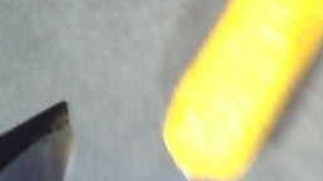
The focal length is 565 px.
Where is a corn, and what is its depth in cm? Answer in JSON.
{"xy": [274, 34], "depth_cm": 22.4}
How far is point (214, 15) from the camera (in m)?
0.262
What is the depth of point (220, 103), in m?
0.224
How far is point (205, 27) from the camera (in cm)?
26.2
